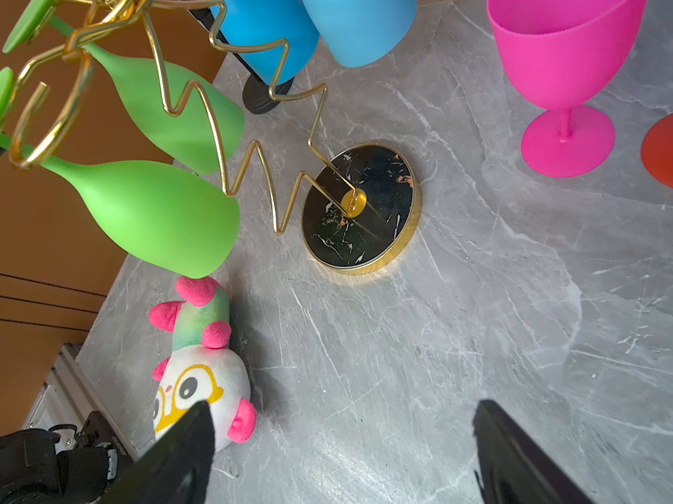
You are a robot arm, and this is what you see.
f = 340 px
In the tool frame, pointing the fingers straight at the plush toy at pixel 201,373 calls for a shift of 151 mm to the left and 209 mm down.
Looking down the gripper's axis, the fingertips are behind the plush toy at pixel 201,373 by 196 mm.
